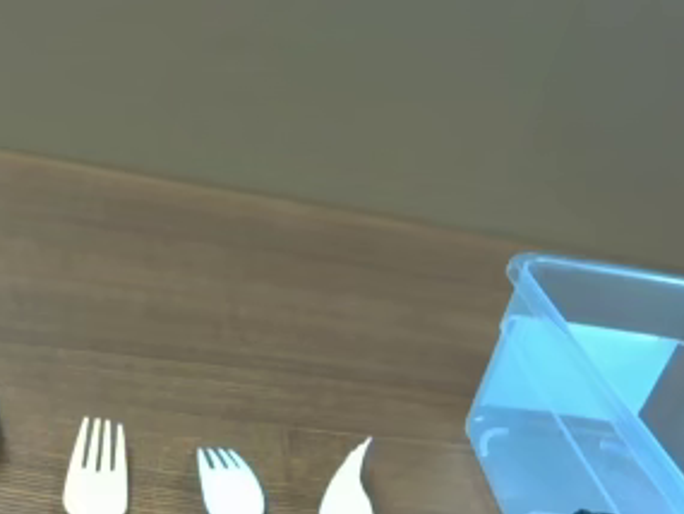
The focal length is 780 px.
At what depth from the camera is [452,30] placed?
0.589 meters

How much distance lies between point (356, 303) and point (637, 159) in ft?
0.936

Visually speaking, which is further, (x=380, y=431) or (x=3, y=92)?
(x=3, y=92)

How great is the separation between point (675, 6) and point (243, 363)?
41.4 cm

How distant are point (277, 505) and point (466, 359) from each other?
0.195 meters

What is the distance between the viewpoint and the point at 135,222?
530 millimetres

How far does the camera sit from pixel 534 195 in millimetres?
670

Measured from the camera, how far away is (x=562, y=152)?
0.654 m

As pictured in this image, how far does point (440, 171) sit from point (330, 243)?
0.394 ft

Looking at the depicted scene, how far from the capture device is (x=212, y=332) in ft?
1.443

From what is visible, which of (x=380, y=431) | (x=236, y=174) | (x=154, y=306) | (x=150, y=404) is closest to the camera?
(x=150, y=404)

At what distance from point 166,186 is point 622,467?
402 mm

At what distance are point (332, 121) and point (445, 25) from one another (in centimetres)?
10.5

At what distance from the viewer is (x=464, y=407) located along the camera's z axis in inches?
17.73

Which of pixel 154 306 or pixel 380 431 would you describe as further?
pixel 154 306

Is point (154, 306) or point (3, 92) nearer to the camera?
point (154, 306)

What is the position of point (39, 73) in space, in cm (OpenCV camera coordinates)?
(-22.4, -13.7, 55.3)

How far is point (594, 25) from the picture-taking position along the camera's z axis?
23.77 inches

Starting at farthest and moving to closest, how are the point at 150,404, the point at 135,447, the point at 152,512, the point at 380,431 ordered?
the point at 380,431 → the point at 150,404 → the point at 135,447 → the point at 152,512

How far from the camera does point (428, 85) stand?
60.8 cm

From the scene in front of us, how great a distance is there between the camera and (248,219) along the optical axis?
58.5 cm

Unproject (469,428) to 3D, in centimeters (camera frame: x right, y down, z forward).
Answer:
(6.5, 9.1, 42.9)

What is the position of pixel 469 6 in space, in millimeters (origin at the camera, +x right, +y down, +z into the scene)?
(87, -178, 582)
